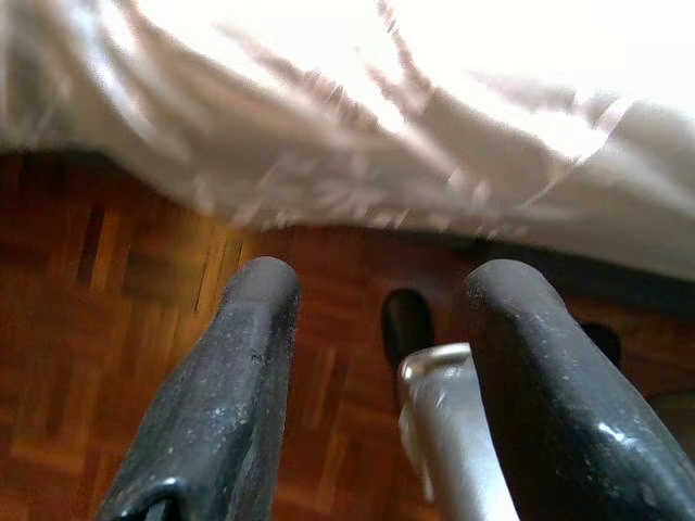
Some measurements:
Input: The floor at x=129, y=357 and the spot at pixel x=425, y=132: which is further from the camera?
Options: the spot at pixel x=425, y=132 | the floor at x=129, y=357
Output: the floor at x=129, y=357
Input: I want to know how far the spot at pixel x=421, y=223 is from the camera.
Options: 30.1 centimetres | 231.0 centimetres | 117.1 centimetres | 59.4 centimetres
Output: 30.1 centimetres
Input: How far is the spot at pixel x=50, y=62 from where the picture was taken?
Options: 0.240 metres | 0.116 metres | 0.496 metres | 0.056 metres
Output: 0.240 metres
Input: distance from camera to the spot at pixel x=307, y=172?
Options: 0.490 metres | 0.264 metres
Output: 0.264 metres
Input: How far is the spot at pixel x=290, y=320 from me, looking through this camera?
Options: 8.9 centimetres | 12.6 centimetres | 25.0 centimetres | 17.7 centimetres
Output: 8.9 centimetres
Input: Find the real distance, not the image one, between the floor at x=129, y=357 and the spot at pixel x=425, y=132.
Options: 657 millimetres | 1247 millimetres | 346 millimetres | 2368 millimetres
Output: 657 millimetres
